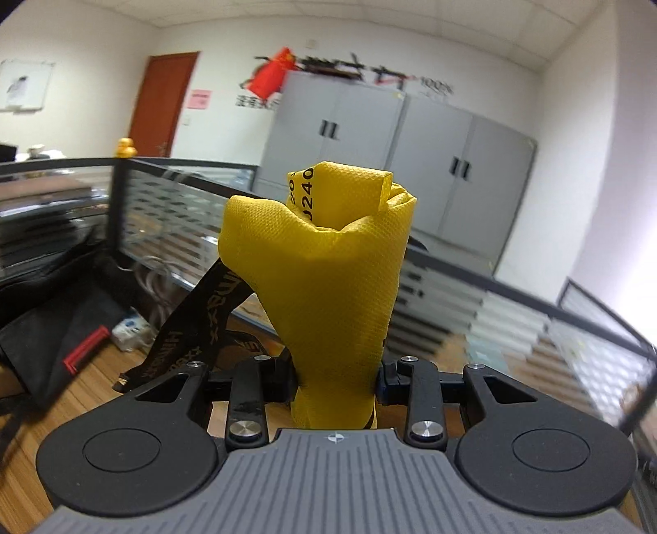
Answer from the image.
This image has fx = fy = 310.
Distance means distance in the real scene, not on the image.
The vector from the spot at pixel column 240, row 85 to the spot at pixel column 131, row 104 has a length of 6.1 ft.
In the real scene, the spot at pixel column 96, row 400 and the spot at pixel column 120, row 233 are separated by 1.3 ft, point to point.
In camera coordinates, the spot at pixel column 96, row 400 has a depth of 1.2 ft.
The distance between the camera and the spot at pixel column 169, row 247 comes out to 1.8 ft.
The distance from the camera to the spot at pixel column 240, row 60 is 8.4 ft.
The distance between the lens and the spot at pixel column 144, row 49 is 8.9 ft.
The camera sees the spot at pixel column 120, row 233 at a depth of 1.9 ft.
